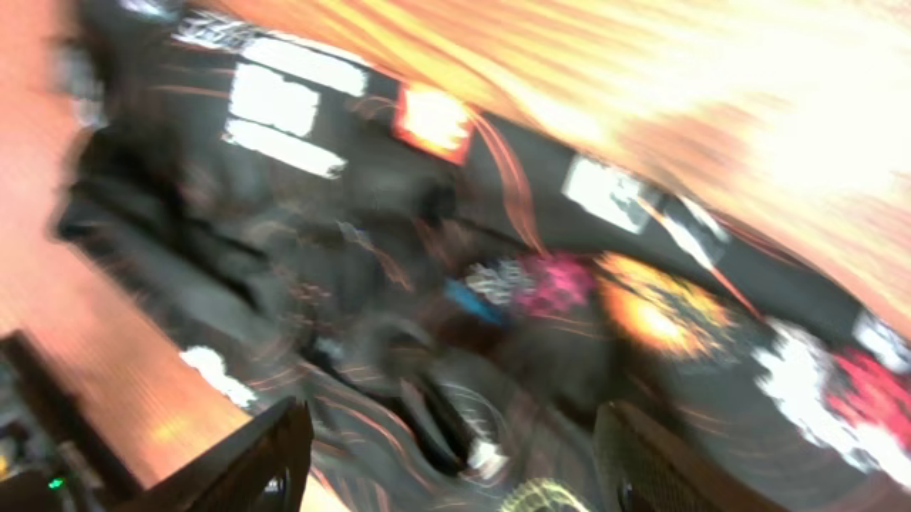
<question>How long is the small printed label near (x=608, y=192), as best you can tell? Give it in mm. Tell me briefly.</question>
<answer>It measures roughly 32 millimetres.</answer>
<question>I'm curious how wide the small printed label near (x=608, y=192) is. Give it in mm. Tell me briefly.</question>
<answer>It measures about 19 millimetres.</answer>
